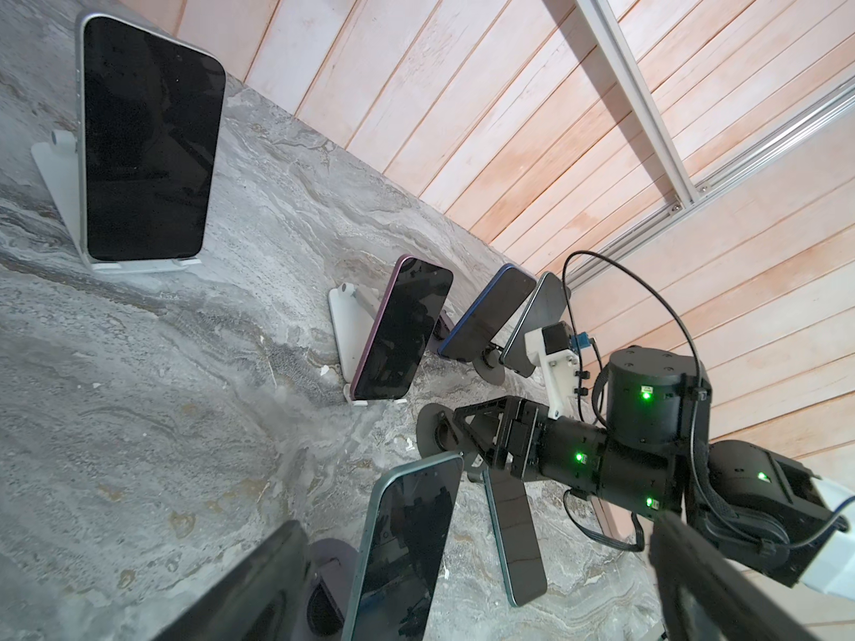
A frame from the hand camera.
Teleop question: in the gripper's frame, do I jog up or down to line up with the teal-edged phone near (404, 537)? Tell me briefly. You'd move down.
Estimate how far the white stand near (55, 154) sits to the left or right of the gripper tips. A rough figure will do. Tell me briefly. 32 centimeters left, more or less.
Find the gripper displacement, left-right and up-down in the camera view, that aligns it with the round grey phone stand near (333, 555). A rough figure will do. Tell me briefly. Slide 11 centimeters left and 20 centimeters down.
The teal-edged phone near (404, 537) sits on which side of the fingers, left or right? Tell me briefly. Pretty sure it's left.
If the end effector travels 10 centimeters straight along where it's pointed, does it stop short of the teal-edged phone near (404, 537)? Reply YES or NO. NO
